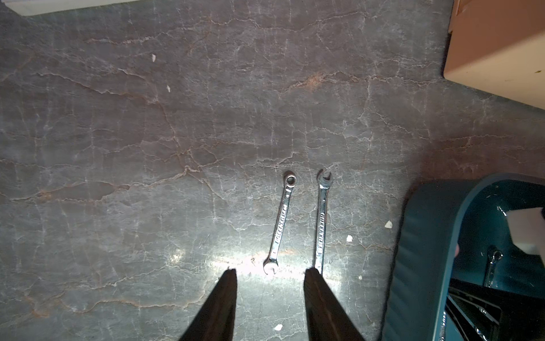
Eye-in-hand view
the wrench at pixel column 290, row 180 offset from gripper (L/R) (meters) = right 0.021
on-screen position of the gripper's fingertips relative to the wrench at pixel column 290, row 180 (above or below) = below
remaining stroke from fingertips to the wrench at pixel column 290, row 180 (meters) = 0.112
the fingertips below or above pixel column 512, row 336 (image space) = above
